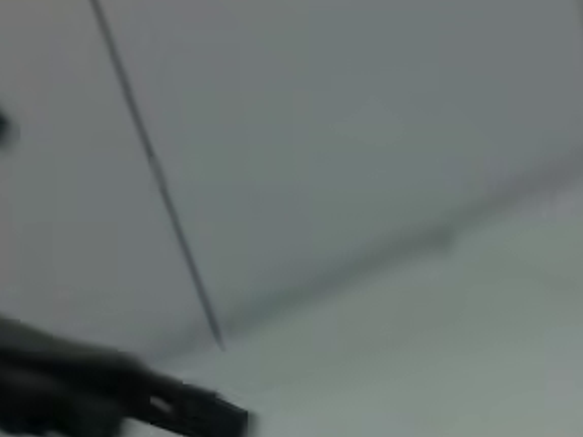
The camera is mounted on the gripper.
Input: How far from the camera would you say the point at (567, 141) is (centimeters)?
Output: Looks like 106.1 centimeters.
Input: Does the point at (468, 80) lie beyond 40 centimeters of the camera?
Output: yes
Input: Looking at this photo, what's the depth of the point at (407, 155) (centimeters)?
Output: The point at (407, 155) sits about 101.6 centimeters away.
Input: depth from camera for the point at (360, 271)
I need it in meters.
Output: Maybe 1.027 meters.
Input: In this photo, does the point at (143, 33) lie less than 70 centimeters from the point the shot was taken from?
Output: no
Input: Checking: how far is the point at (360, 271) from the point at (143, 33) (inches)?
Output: Close to 10.4 inches.
